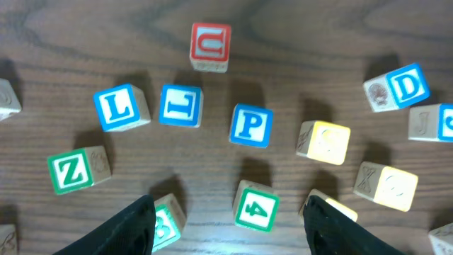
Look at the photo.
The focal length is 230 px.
Going straight, would the gripper go more than 4.7 cm wide of the blue block at <252, 117>? Answer: No
If the robot picked up the yellow-faced block at <323, 141>, which horizontal direction would it need to carry it to reach the cube at <79, 168>? Answer: Left
Image-space vertical direction needed to move the cube at <79, 168> onto the blue block at <252, 117>: up or down? Answer: Up
